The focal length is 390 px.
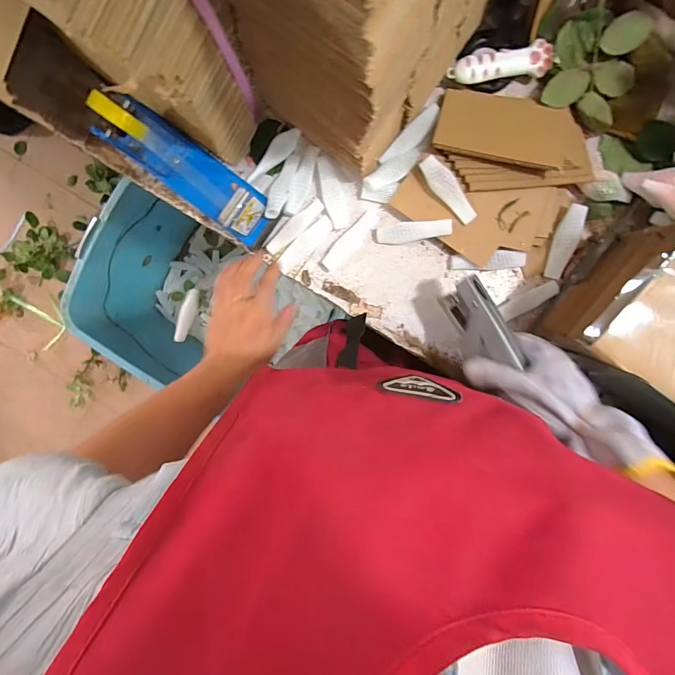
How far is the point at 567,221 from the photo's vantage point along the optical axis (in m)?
0.455

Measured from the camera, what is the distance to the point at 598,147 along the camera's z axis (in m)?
0.460

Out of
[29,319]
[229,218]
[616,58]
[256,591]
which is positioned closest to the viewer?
[256,591]

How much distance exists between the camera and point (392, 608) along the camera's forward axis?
0.405 feet

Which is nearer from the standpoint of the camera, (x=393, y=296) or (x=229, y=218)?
(x=229, y=218)

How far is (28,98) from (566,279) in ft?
2.084

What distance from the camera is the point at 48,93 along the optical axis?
42.2cm

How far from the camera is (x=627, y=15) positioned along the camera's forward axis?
40.0 cm

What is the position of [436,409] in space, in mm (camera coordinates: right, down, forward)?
(50, 37, 198)

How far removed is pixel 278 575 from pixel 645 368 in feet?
1.212

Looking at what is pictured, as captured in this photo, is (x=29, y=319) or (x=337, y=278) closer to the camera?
(x=337, y=278)

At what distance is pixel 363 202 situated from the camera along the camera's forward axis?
485mm

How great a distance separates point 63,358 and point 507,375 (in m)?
1.623

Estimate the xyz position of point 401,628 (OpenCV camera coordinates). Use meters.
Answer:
(0.020, 0.090, 0.120)

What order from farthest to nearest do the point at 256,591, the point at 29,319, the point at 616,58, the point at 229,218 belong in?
the point at 29,319
the point at 616,58
the point at 229,218
the point at 256,591

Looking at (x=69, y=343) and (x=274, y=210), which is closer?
(x=274, y=210)

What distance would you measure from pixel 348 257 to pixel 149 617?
422 millimetres

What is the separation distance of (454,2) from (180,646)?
44.3 cm

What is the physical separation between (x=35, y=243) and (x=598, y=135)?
161.5 cm

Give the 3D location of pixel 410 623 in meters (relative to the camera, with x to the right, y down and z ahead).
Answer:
(0.023, 0.089, 0.120)

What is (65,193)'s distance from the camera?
4.517 ft

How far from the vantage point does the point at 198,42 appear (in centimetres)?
30.5

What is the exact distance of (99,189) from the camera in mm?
1332
